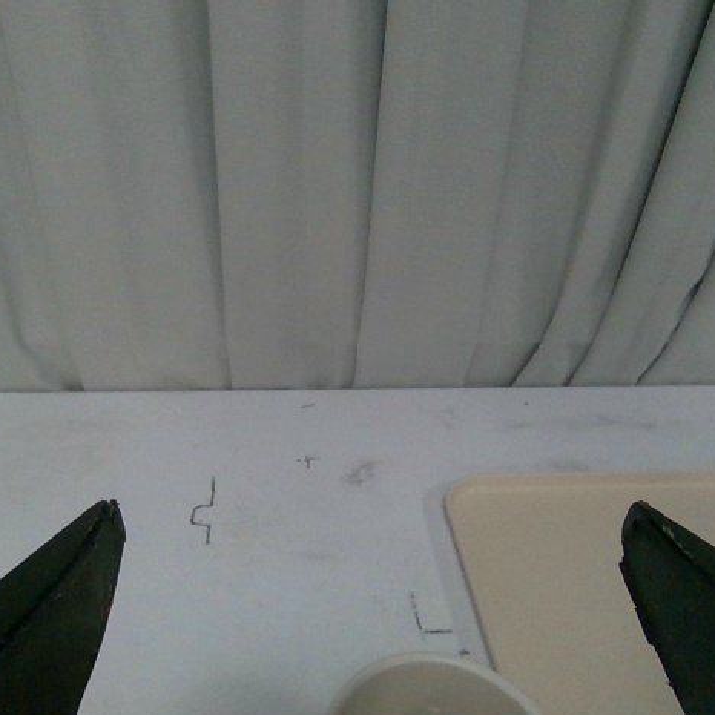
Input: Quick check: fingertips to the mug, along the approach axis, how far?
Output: 8.4 cm ahead.
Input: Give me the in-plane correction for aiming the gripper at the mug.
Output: The offset is 4.9 cm to the right and 18.9 cm down.
